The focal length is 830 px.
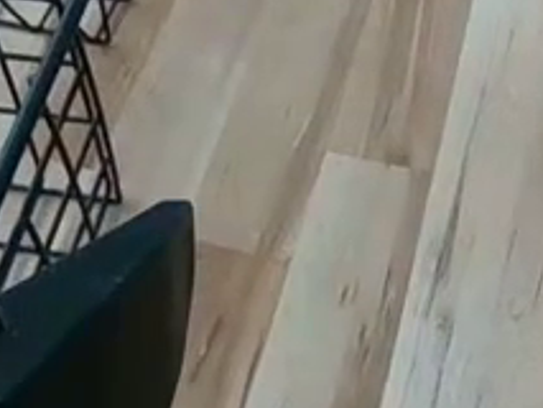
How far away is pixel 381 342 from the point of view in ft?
0.96

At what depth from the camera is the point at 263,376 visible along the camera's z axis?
0.960 ft

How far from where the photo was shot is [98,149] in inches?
12.55

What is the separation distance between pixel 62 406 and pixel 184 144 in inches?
10.77

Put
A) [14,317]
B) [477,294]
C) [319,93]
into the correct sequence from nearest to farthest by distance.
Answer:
[14,317] → [477,294] → [319,93]

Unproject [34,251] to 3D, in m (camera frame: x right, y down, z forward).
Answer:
(-0.088, 0.017, 0.320)

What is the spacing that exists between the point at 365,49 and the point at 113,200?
0.12 m

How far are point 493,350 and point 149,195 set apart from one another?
0.468 ft

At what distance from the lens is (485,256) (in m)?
0.30

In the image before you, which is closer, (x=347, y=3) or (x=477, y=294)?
(x=477, y=294)

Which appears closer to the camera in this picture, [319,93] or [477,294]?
[477,294]

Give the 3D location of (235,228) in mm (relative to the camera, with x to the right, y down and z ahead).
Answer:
(-13, 8, 320)

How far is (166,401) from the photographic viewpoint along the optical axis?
101 millimetres

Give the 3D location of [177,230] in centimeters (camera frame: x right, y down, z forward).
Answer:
(-1.1, 0.3, 9.9)

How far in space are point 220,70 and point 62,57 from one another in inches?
5.80

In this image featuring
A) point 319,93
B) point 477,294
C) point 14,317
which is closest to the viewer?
point 14,317

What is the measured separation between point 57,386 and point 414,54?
30.1cm

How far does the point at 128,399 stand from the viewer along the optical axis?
0.284ft

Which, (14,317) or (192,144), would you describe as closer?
(14,317)

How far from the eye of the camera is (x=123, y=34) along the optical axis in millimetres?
371

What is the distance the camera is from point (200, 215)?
0.33m

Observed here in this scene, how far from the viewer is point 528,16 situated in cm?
35.2
